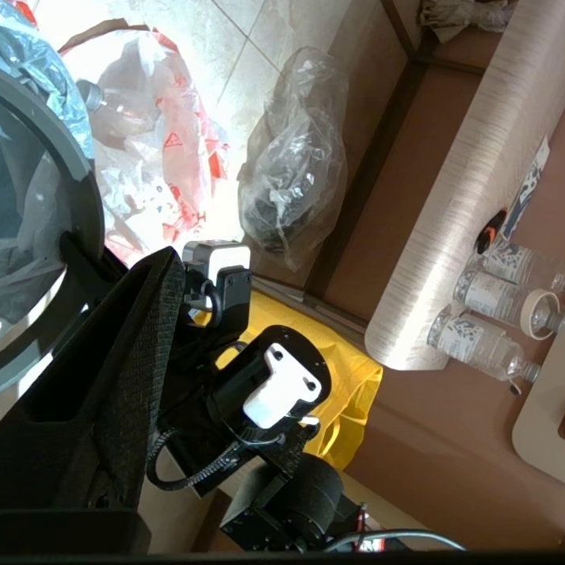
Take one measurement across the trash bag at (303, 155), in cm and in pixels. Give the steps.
True span ~ 36.3 cm
Edges: (265, 252), (339, 68)
Span in the image = sqrt((339 - 265)**2 + (252 - 68)**2) = 198 px
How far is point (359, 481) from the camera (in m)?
1.126
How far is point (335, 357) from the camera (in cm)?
81.7
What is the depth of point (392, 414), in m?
1.115
